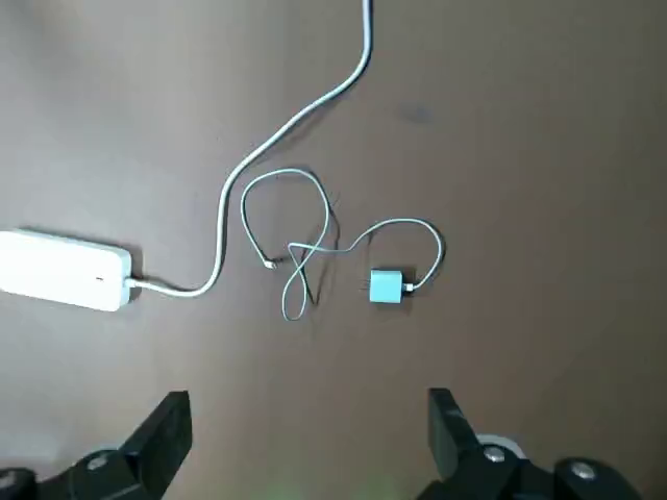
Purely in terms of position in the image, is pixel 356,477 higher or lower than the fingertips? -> lower
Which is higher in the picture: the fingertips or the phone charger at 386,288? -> the phone charger at 386,288
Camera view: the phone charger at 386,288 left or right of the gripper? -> right
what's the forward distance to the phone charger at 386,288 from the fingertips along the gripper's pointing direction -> 15 in
